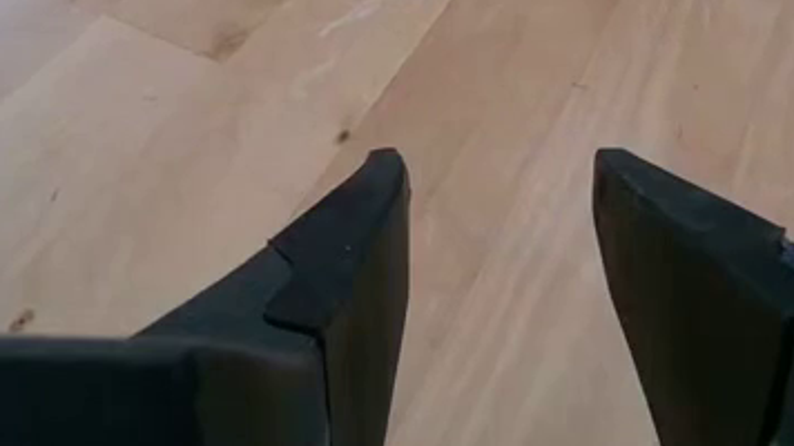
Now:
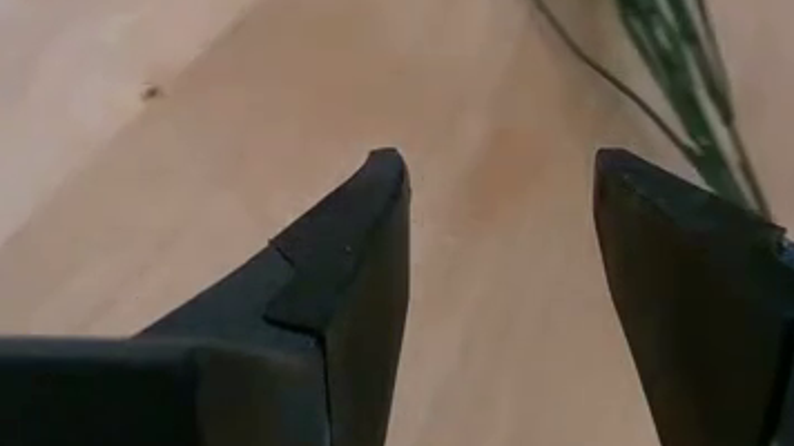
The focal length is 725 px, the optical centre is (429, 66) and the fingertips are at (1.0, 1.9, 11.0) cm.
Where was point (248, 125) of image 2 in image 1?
[434, 156]
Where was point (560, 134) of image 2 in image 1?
[745, 126]
